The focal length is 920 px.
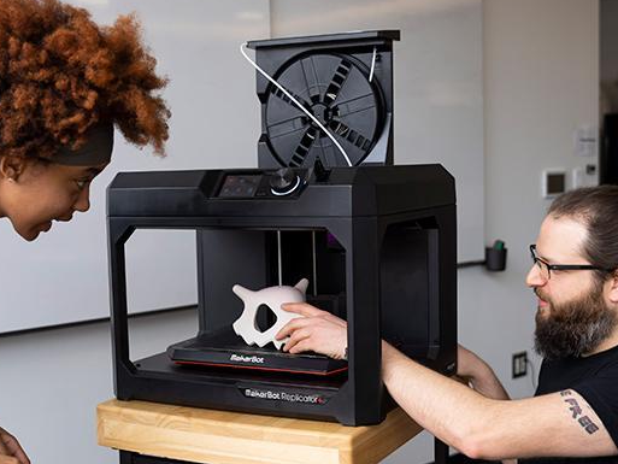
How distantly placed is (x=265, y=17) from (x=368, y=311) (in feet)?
5.98

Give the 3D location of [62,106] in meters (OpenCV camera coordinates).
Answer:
(-0.31, -0.16, 1.15)

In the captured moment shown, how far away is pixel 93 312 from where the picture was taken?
2463 millimetres

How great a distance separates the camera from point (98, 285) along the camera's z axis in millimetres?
2468

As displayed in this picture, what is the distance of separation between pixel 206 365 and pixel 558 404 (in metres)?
0.51

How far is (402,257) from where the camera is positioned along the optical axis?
1.47 m

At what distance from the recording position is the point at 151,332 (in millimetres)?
2659

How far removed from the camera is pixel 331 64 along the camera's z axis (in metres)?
1.47

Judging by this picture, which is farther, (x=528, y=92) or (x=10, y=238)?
(x=528, y=92)

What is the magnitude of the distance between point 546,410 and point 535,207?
275 centimetres

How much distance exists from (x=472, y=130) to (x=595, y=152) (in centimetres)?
96

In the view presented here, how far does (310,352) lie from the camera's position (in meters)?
1.29

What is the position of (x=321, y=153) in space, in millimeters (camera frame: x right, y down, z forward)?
(19, -126, 1503)

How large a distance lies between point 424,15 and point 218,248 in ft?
6.87

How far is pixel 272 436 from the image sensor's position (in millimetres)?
1204

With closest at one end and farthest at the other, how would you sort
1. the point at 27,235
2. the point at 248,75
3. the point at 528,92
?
the point at 27,235 → the point at 248,75 → the point at 528,92

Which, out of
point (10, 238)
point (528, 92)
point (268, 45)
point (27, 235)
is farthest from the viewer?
point (528, 92)

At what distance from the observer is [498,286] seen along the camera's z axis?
150 inches

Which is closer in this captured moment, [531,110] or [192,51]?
[192,51]

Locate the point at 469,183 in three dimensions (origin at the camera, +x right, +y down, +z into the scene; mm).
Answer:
(617, -185, 3603)

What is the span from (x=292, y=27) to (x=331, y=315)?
1.79m

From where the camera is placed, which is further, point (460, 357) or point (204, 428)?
point (460, 357)

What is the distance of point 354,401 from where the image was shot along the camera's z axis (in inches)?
46.8
